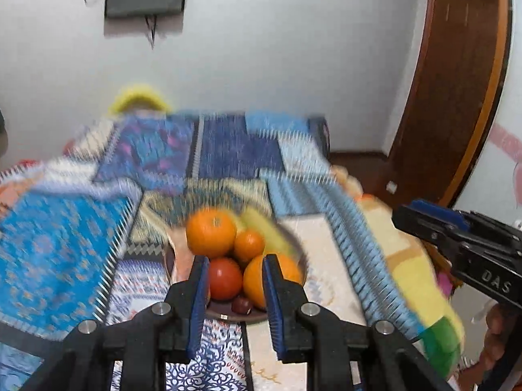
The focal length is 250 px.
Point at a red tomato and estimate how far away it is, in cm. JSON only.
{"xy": [226, 278], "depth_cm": 26.6}
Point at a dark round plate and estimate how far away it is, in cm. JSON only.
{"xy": [222, 311], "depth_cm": 26.1}
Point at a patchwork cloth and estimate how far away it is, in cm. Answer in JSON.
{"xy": [92, 236], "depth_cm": 32.1}
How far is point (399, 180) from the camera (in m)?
1.824
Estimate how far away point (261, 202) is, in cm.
45.4
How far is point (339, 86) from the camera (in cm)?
149.7
